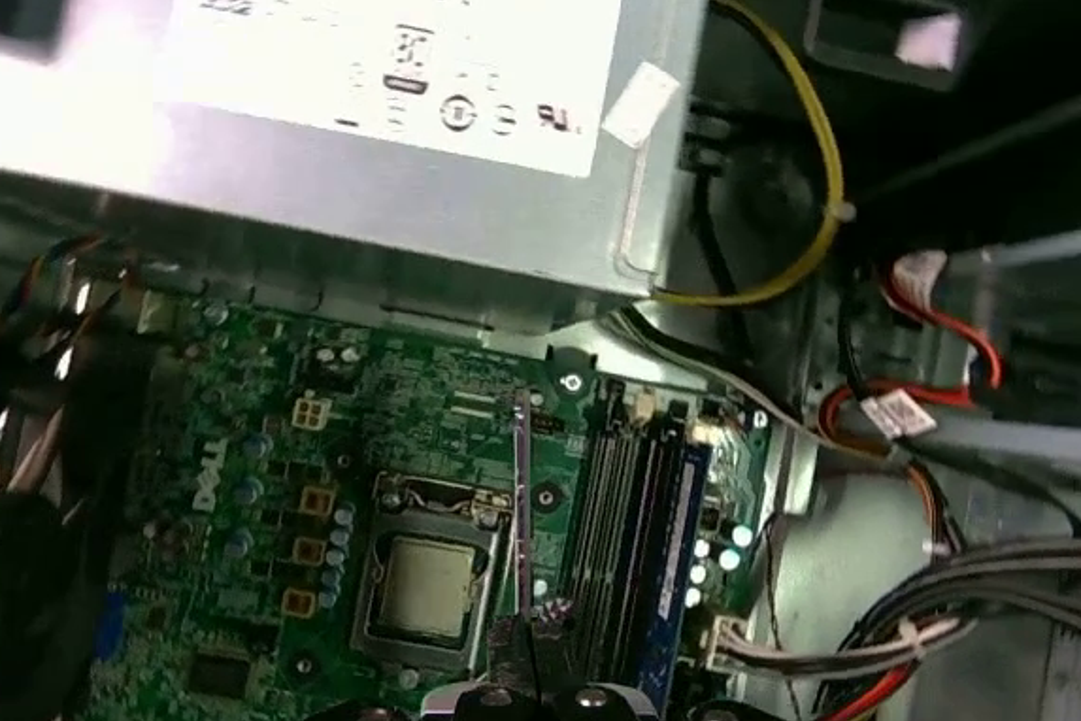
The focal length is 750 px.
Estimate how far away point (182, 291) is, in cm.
27.1
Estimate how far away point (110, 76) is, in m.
0.131
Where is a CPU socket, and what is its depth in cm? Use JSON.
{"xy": [419, 580], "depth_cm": 26.7}
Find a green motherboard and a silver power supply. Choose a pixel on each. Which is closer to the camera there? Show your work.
Green motherboard: at (261, 459), depth ≈ 27.0 cm
Silver power supply: at (393, 61), depth ≈ 13.4 cm
Depths: 13.4 < 27.0
Closer to the camera: silver power supply
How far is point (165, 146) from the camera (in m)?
0.131
